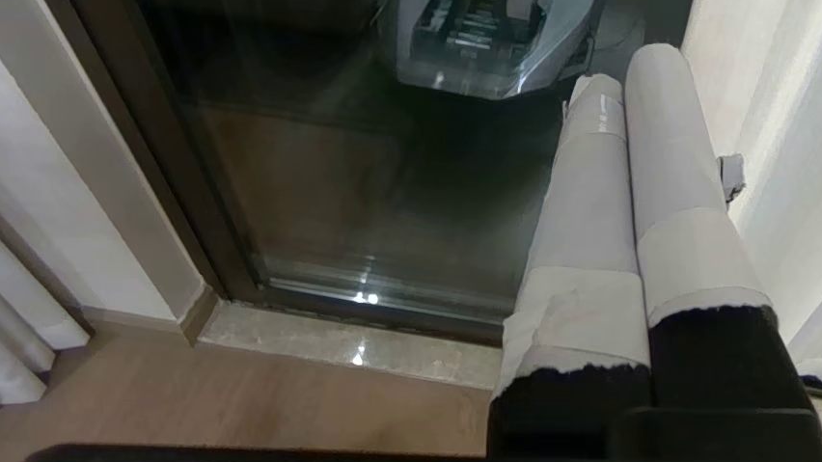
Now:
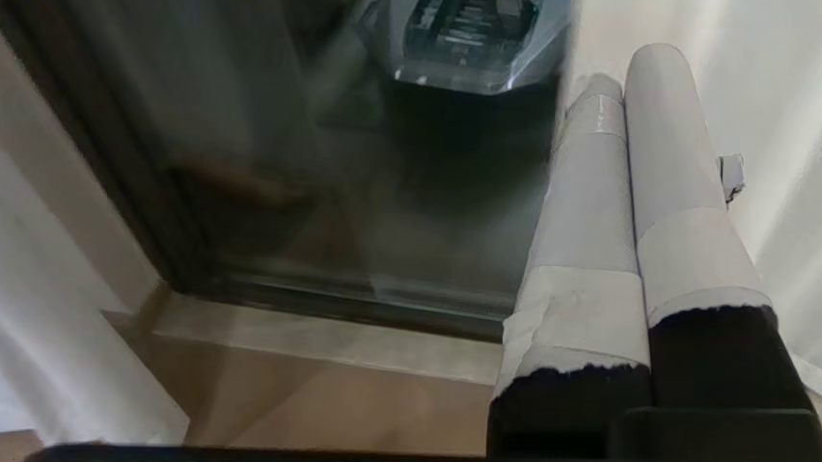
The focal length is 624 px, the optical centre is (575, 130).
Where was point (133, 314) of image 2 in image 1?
[180, 321]
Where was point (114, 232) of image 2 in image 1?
[161, 239]
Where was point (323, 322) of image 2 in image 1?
[362, 329]
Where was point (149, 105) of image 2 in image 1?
[193, 113]
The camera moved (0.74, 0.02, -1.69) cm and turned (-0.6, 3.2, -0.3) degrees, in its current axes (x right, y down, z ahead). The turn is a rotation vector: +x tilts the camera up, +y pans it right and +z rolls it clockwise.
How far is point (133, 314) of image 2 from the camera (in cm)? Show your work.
Match in image 1: (180, 321)
Lens distortion: small
Without the rotation = (180, 321) rotated by (0.6, -3.2, 0.3) degrees = (130, 319)
Shift in y = 319 - 314 = 5 px, too small to triangulate
Depth: about 108.7 cm
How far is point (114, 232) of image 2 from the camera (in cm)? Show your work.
Match in image 1: (161, 239)
Lens distortion: too large to triangulate
Depth: about 99.9 cm
